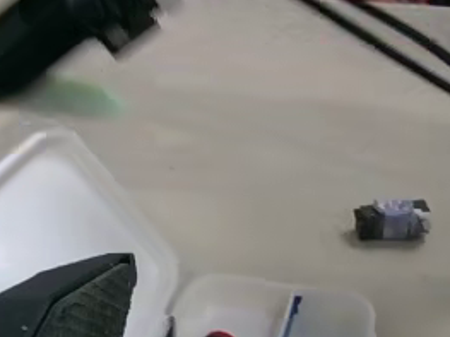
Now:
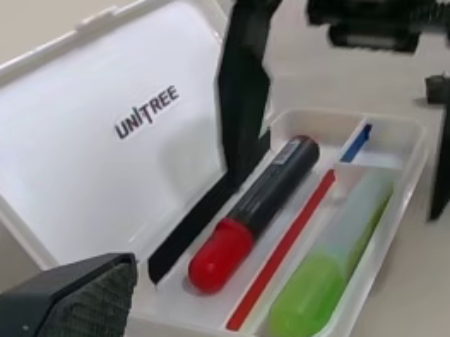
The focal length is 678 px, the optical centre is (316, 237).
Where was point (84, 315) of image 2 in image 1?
on the gripper
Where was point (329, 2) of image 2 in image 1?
moved
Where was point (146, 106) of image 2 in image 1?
out of view
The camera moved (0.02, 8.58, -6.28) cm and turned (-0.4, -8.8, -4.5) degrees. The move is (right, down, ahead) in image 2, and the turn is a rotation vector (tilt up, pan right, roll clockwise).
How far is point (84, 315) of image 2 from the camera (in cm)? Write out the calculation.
Same point in image 1: it moves with the camera, so can't triangulate
Depth ≈ 8.3 cm
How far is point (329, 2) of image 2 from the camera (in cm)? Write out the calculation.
Same point in image 1: it moved, so can't triangulate
Depth ≈ 23.9 cm
